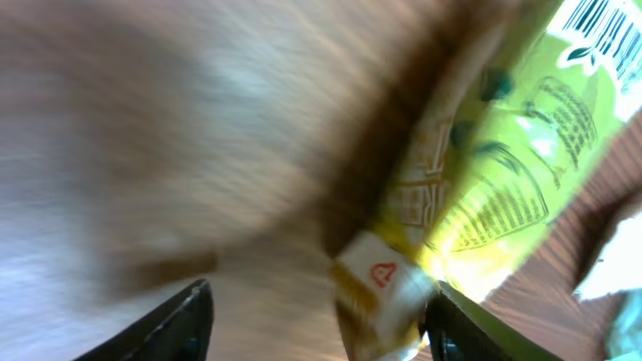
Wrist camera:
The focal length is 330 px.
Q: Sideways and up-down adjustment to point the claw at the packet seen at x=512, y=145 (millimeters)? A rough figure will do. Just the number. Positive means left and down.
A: [-56, -41]
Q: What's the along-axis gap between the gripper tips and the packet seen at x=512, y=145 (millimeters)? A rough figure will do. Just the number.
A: 17
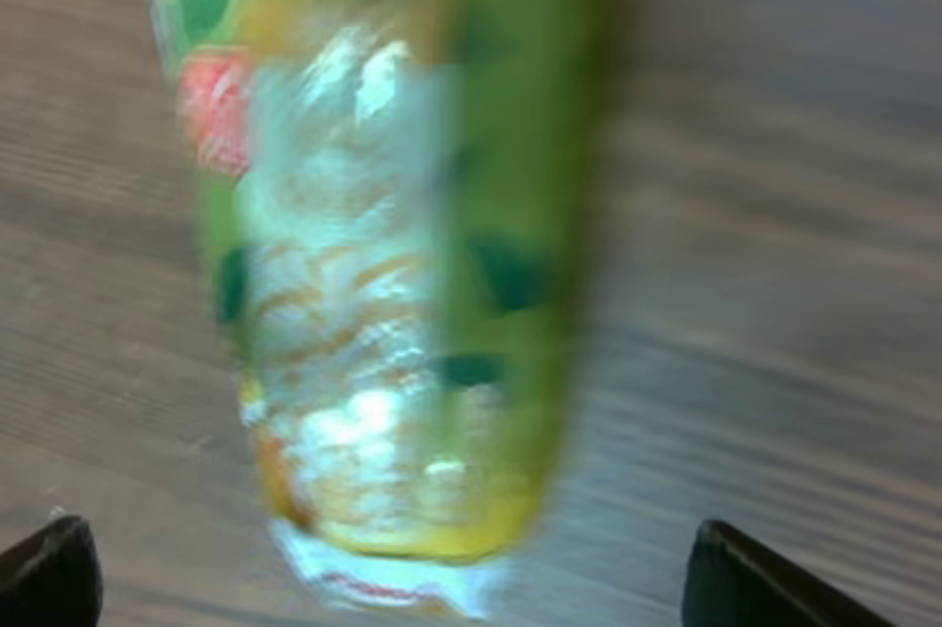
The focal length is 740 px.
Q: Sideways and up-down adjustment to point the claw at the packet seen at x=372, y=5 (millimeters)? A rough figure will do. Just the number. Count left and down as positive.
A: [2, -65]
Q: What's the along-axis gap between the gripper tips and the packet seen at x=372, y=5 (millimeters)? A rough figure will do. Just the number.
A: 22
